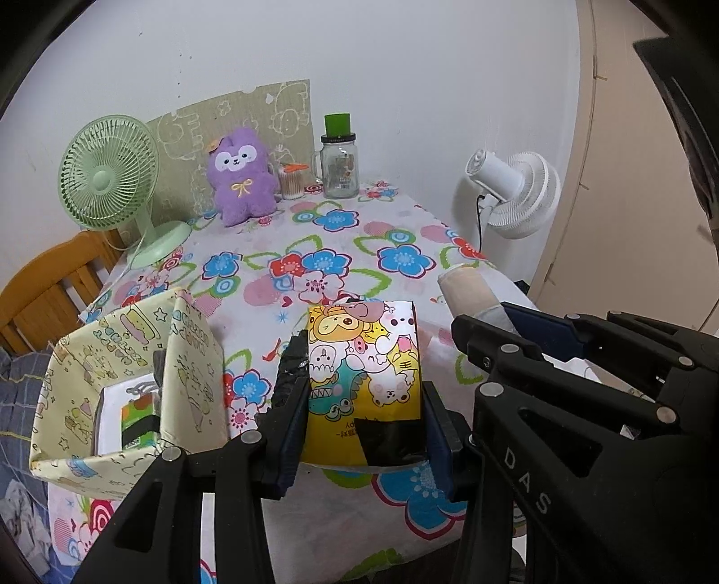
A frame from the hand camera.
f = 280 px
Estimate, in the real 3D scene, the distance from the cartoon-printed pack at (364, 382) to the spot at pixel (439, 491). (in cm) 14.4
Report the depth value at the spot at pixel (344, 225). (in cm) 47.1
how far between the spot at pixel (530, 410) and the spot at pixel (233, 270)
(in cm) 42.1
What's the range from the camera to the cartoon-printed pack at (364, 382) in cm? 10.5
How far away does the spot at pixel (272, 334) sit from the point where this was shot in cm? 29.7
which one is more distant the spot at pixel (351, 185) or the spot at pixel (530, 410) spot at pixel (351, 185)
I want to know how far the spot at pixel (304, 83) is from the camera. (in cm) 46.5
